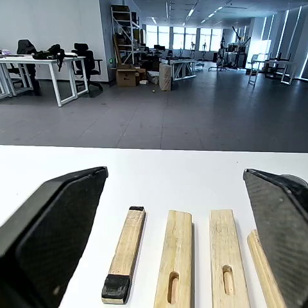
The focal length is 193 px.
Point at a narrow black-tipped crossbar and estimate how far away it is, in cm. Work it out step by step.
Position in the image: (124, 257)
Opposite edges: (115, 253), (136, 258)
Size in the image = sqrt((136 - 115)^2 + (258 - 253)^2) = 22 px
True size: about 2.7 cm
Depth = focal length * true size / size in the image = 193 * 2.7 / 22 = 23.7 cm
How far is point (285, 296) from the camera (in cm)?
6.1
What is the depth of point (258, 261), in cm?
23.1
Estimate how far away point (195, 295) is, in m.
0.210
